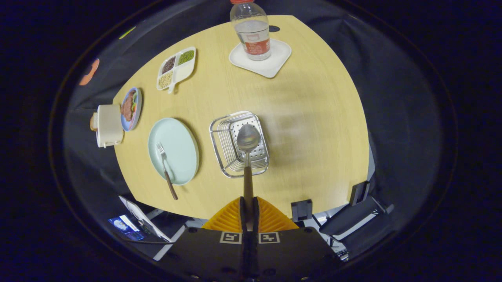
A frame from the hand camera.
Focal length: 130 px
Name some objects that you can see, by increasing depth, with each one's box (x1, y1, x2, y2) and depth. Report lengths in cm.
- white divided dish: [229, 38, 292, 78]; 21.2 cm
- white divided dish: [156, 47, 196, 94]; 25.2 cm
- metal wire basket: [209, 111, 269, 178]; 25.5 cm
- light green plate: [148, 118, 199, 185]; 28.3 cm

